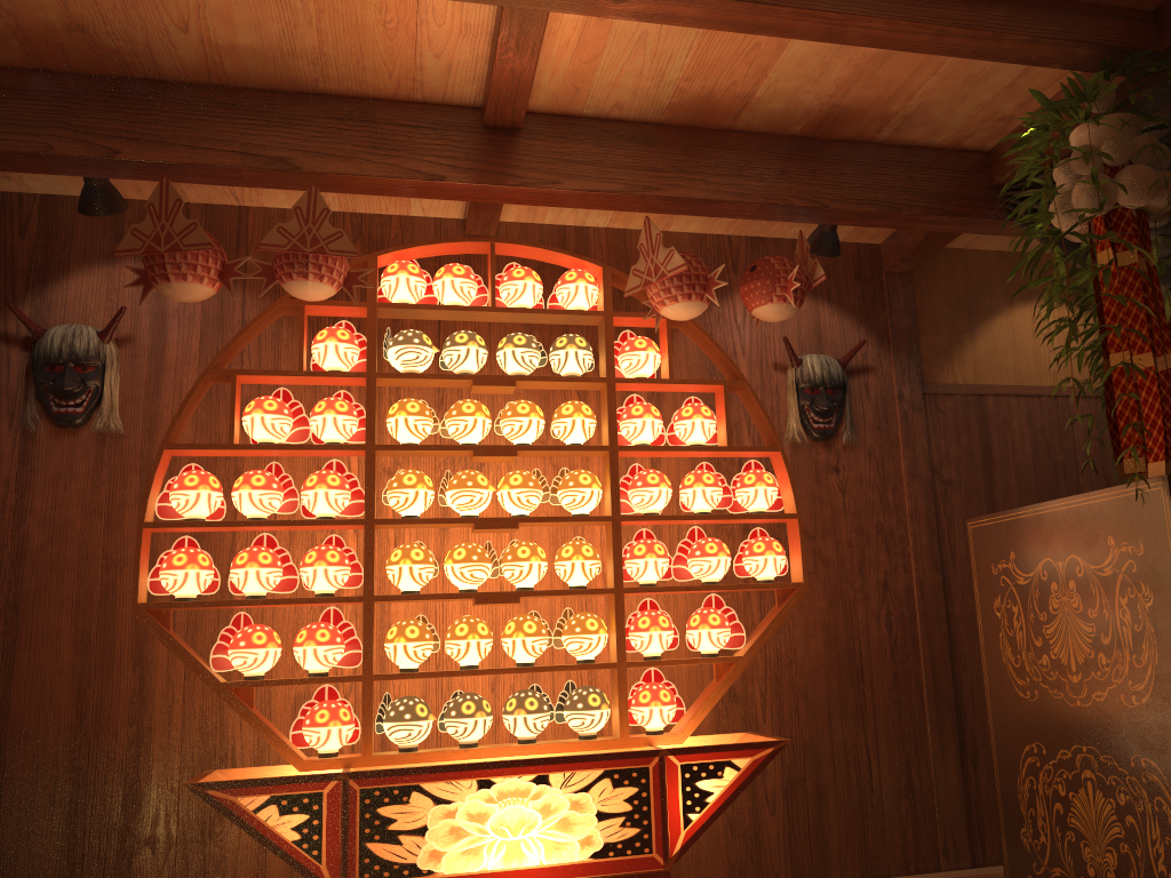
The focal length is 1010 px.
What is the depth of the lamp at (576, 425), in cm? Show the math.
Endpoints: (550, 423), (596, 423)
Actual size ≈ 14.4 cm
Apparent size = 596 - 550 = 46 px
Distance from the camera = focal length · actual size / apparent size = 1010 · 14.4 / 46 = 316.2 cm
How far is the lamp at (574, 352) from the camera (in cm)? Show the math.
Endpoints: (548, 355), (593, 355)
Actual size ≈ 14.5 cm
Apparent size = 593 - 548 = 45 px
Distance from the camera = focal length · actual size / apparent size = 1010 · 14.5 / 45 = 325.4 cm
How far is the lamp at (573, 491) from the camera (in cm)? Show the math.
Endpoints: (550, 491), (603, 491)
Actual size ≈ 16.5 cm
Apparent size = 603 - 550 = 53 px
Distance from the camera = focal length · actual size / apparent size = 1010 · 16.5 / 53 = 314.4 cm
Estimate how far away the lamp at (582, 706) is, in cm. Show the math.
Endpoints: (560, 692), (606, 723)
Actual size ≈ 16.5 cm
Apparent size = √((606 - 560)² + (723 - 692)²) = 55 px
Distance from the camera = focal length · actual size / apparent size = 1010 · 16.5 / 55 = 303.0 cm
